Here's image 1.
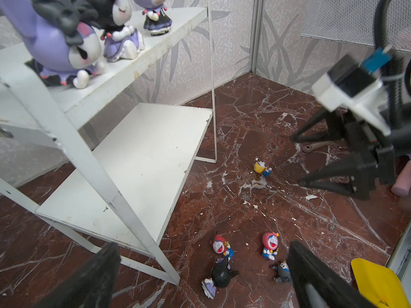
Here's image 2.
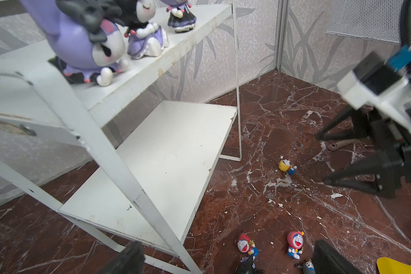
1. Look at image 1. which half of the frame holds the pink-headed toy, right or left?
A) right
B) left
A) right
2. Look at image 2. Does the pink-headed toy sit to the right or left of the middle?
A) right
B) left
A) right
